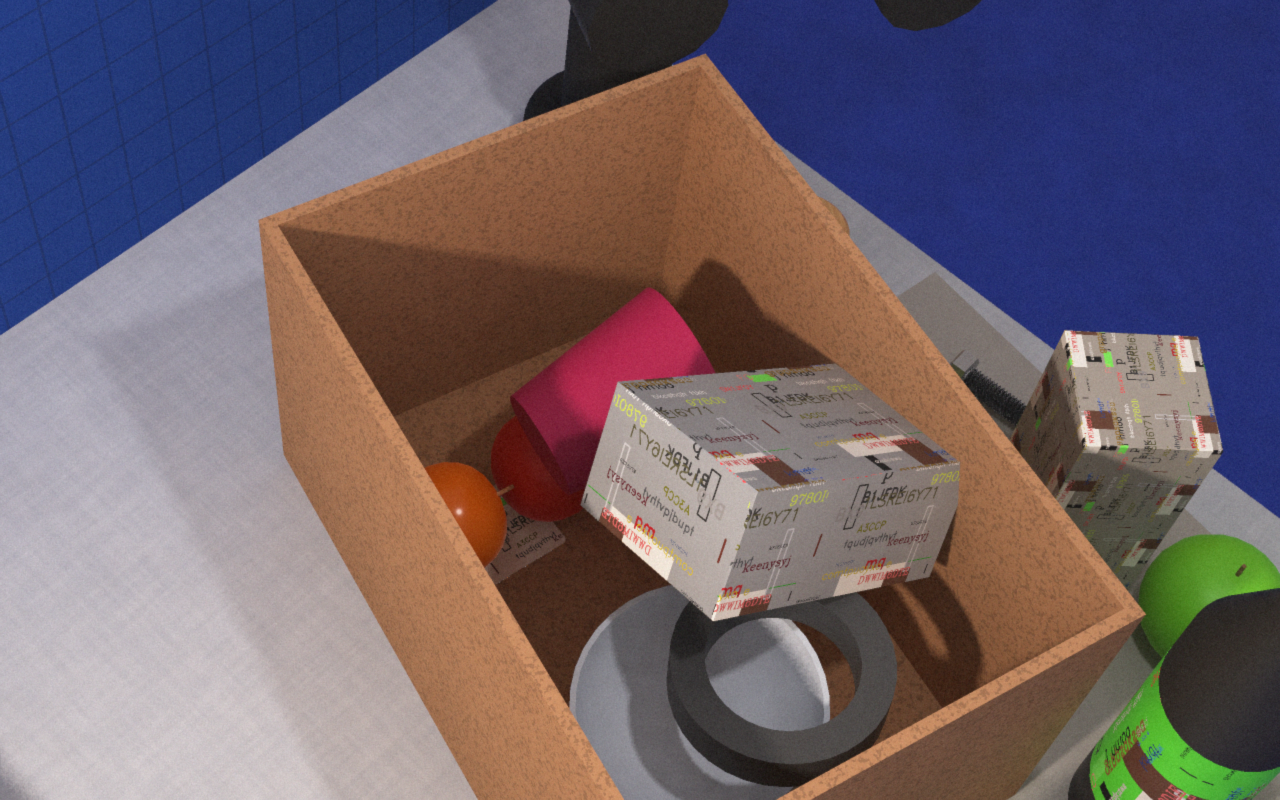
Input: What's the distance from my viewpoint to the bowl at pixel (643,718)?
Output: 948 millimeters
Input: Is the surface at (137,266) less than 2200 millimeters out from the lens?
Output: Yep
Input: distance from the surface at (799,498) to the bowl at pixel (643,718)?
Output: 167 millimeters
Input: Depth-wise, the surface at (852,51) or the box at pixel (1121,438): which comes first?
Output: The box at pixel (1121,438)
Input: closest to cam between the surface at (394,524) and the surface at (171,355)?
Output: The surface at (394,524)
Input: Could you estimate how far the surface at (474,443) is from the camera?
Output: 1111 millimeters
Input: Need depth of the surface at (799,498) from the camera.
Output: 852 millimeters
